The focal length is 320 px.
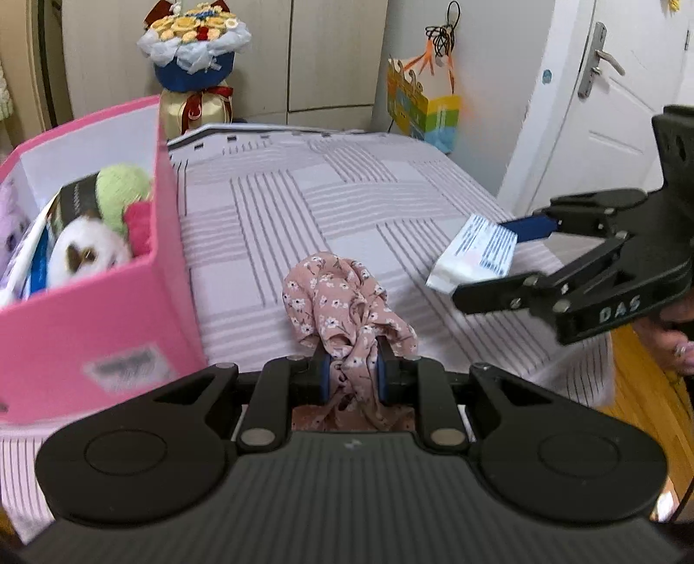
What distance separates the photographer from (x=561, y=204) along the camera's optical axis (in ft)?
0.686

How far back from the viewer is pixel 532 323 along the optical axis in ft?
0.845

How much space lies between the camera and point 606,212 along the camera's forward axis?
0.511 feet

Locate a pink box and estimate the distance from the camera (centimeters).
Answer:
(87,321), 11.0 centimeters

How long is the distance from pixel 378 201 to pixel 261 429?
1.076 ft

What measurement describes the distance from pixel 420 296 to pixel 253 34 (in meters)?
0.936

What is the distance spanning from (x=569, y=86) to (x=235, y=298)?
0.823 metres

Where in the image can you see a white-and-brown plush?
(87, 256)

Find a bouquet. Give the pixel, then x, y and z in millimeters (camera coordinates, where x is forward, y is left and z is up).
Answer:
(195, 48), at (507, 325, 461)

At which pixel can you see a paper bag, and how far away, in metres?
(430,109), 0.710 metres

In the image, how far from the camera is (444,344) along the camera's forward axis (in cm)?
23.7

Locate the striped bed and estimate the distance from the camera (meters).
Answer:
(304, 195), 0.353 meters

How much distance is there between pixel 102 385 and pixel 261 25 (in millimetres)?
1005

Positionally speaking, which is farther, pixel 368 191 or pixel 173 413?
pixel 368 191

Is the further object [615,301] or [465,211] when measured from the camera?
[465,211]

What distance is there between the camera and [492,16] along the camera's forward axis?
55.3 cm

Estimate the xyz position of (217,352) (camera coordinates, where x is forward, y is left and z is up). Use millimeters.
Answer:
(208, 93, -59)

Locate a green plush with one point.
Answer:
[122,191]

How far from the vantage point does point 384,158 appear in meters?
0.457

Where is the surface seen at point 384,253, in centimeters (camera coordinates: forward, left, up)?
(30.4, -3.2, 1.4)

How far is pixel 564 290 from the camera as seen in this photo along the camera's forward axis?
0.417 ft

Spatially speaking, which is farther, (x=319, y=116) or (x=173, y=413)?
(x=319, y=116)

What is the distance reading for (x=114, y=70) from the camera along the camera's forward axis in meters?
0.601
